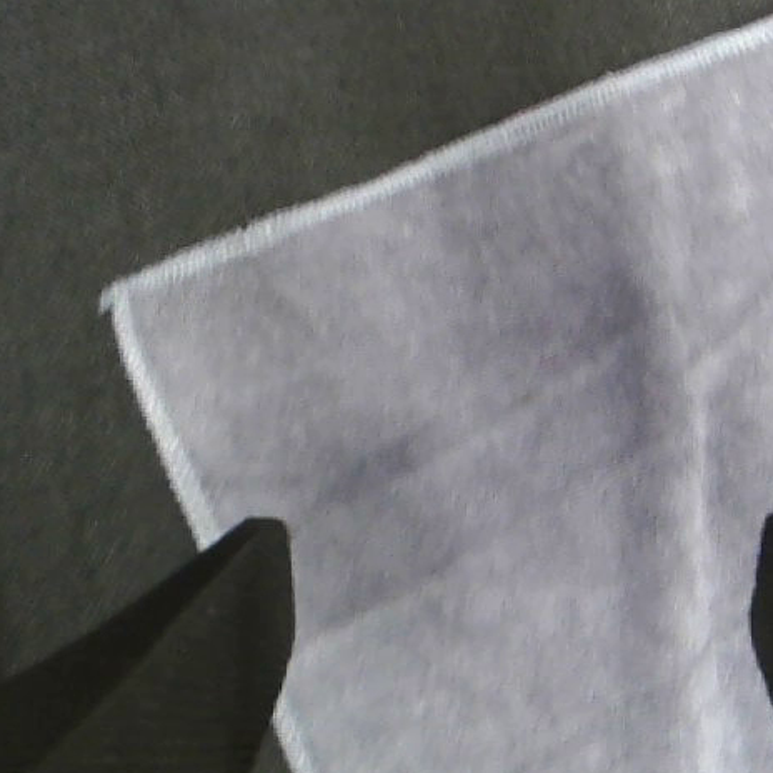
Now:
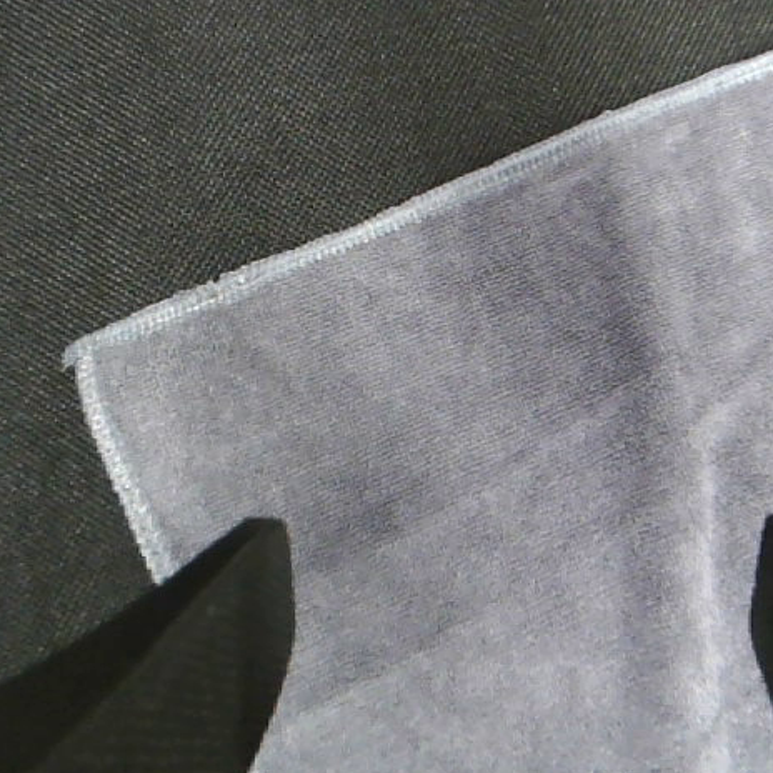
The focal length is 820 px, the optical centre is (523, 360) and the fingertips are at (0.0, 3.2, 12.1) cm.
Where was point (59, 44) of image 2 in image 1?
[95, 8]
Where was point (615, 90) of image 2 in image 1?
[618, 58]
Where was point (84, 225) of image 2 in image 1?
[119, 178]
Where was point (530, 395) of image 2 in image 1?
[536, 342]
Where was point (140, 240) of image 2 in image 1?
[173, 192]
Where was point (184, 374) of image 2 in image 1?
[213, 317]
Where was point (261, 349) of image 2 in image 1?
[285, 295]
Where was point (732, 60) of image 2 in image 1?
[725, 28]
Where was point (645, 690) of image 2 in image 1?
[641, 618]
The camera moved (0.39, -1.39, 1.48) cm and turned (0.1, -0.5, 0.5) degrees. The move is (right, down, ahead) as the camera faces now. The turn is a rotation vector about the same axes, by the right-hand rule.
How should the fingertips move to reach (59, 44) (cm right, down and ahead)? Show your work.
Match in image 1: (95, 8)
Lens distortion: small
With the camera's turn undone = (95, 8) rotated by (-0.1, 0.5, -0.5) degrees = (101, 15)
Shift in x = 101 − 59 = 42 px
Pixels from centre = 101 − 523 = -422 px
Depth = (focal length × move right − pixels from centre × move ahead) ÷ shift = (820 × 0.39 − (-422) × 1.48) ÷ 42 = (319.8 − (-624.56)) ÷ 42 = 944.36 ÷ 42 = 22.5 cm
Right of the camera = (x − centre x) × depth ÷ focal length = (59 − 523) × 22.5 ÷ 820 = -12.7 cm
Down from the camera = (y − centre y) × depth ÷ focal length = (44 − 360) × 22.5 ÷ 820 = -8.7 cm
From the fingertips = (right, down, depth) − fingertips = (-12.7, -8.7, 22.5) − (0.0, 3.2, 12.1) = (-12.7, -11.9, 10.4) cm
Between the fingers? no
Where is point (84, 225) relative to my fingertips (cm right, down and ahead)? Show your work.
Match in image 1: (119, 178)
Lens distortion: small
With the camera's turn undone = (119, 178) rotated by (-0.1, 0.5, -0.5) degrees = (126, 184)
Shift in x = 126 − 84 = 42 px
Pixels from centre = 126 − 523 = -397 px
Depth = (focal length × move right − pixels from centre × move ahead) ÷ shift = (820 × 0.39 − (-397) × 1.48) ÷ 42 = (319.8 − (-587.56)) ÷ 42 = 907.36 ÷ 42 = 21.6 cm
Right of the camera ≈ -11.4 cm
Down from the camera ≈ -3.5 cm
From the fingertips = (right, down, depth) − fingertips = (-11.4, -3.5, 21.6) − (0.0, 3.2, 12.1) = (-11.4, -6.7, 9.5) cm
Between the fingers? no
